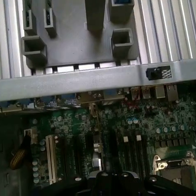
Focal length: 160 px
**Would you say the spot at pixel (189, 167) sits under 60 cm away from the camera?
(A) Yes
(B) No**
A

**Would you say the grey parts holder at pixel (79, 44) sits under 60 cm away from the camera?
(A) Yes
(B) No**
A

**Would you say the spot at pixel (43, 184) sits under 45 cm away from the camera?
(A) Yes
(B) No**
A

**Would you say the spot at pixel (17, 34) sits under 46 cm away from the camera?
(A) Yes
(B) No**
A

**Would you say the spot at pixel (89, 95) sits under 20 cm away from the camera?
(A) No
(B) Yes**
B

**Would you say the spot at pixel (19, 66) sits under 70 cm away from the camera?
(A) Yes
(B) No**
A

